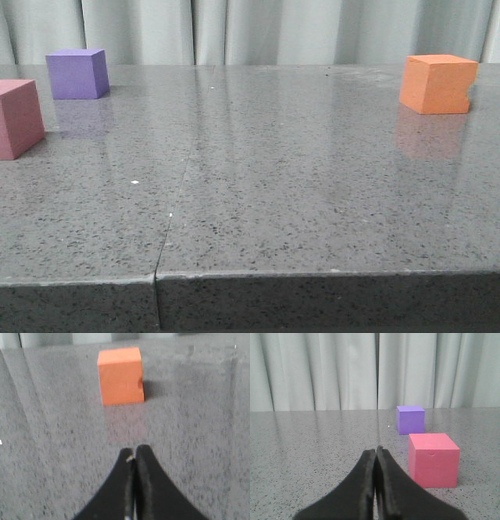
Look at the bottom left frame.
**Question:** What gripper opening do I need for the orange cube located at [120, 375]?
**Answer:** Approximately 5.9 cm

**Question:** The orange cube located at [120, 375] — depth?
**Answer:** Approximately 39.8 cm

